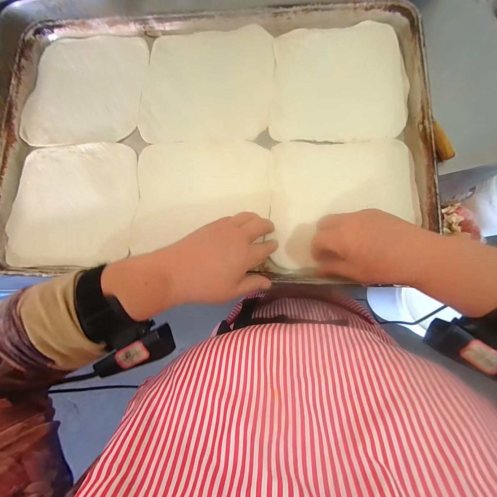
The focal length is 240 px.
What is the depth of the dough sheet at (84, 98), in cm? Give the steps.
Edges: (24, 105), (139, 105)
Actual span ≈ 18.5 cm
Apparent span = 139 - 24 = 115 px
Depth = focal length * actual span / apparent span = 240 * 18.5 / 115 = 38.6 cm
